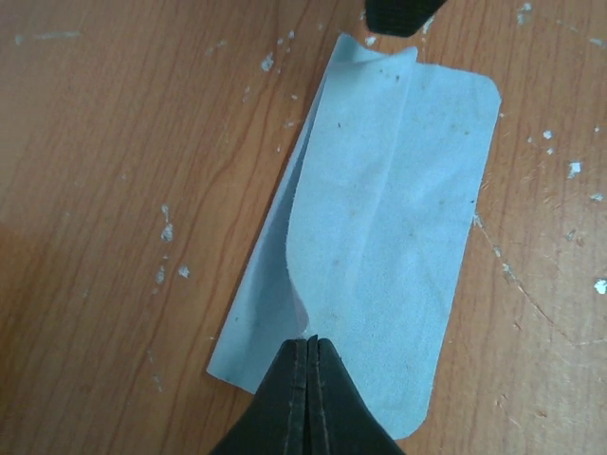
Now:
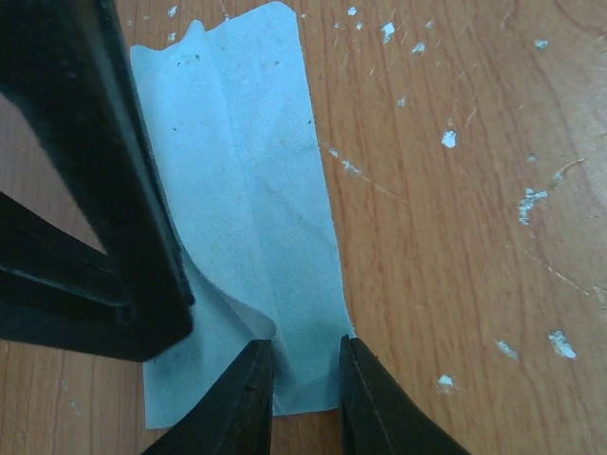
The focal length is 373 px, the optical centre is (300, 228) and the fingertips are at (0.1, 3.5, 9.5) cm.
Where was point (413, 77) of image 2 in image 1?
[585, 218]
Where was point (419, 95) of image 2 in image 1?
[586, 237]
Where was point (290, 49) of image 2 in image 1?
[482, 130]
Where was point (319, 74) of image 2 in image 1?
[502, 175]
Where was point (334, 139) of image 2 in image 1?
[501, 242]
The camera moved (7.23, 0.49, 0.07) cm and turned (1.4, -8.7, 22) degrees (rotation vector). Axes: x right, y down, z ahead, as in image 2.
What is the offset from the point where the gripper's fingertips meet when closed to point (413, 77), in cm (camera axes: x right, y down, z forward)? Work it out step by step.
Same point in image 1: (585, 218)
Lens distortion: small
Without the rotation = (585, 218) rotated by (-1.4, 8.7, -22) degrees = (657, 94)
Parallax in x = 657 - 413 = 244 px
Pixels from centre = 657 - 300 = 357 px
Depth = (focal length * move right - pixels from centre * move ahead) / parallax = (373 * 7.23 - 357 * 0.07) / 244 = (2696.79 - 24.99) / 244 = 2671.8 / 244 = 11.0 cm
Right of the camera = (x - centre x) * depth / focal length = (413 - 300) * 11.0 / 373 = 3.3 cm
Down from the camera = (y - centre y) * depth / focal length = (77 - 228) * 11.0 / 373 = -4.5 cm
From the fingertips = (right, down, depth) - fingertips = (3.3, -4.5, 11.0) - (0.1, 3.5, 9.5) = (3.2, -8.0, 1.5) cm
Between the fingers? no
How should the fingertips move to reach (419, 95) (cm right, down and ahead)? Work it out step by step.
Same point in image 1: (586, 237)
Lens distortion: small
Without the rotation = (586, 237) rotated by (-1.4, 8.7, -22) degrees = (667, 113)
Parallax in x = 667 - 419 = 248 px
Pixels from centre = 667 - 300 = 367 px
Depth = (focal length * move right - pixels from centre * move ahead) / parallax = (373 * 7.23 - 367 * 0.07) / 248 = (2696.79 - 25.69) / 248 = 2671.1 / 248 = 10.8 cm
Right of the camera = (x - centre x) * depth / focal length = (419 - 300) * 10.8 / 373 = 3.4 cm
Down from the camera = (y - centre y) * depth / focal length = (95 - 228) * 10.8 / 373 = -3.9 cm
From the fingertips = (right, down, depth) - fingertips = (3.4, -3.9, 10.8) - (0.1, 3.5, 9.5) = (3.3, -7.4, 1.3) cm
Between the fingers? no
